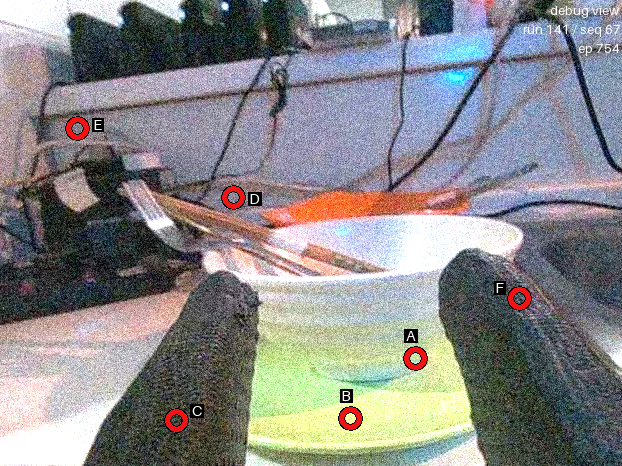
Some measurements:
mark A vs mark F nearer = mark F
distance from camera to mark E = 0.809 m
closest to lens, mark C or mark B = mark C
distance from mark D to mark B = 0.560 m
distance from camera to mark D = 0.756 m
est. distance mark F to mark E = 0.850 m
